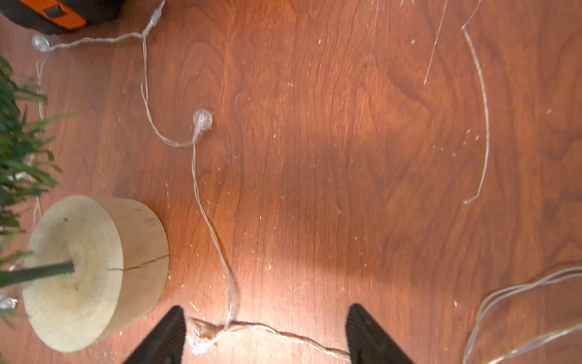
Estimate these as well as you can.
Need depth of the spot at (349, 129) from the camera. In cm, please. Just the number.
18
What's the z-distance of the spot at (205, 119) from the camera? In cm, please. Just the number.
20
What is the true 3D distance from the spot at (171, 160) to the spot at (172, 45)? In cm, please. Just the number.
11
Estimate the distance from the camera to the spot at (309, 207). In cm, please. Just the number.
18
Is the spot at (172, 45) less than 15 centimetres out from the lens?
No.
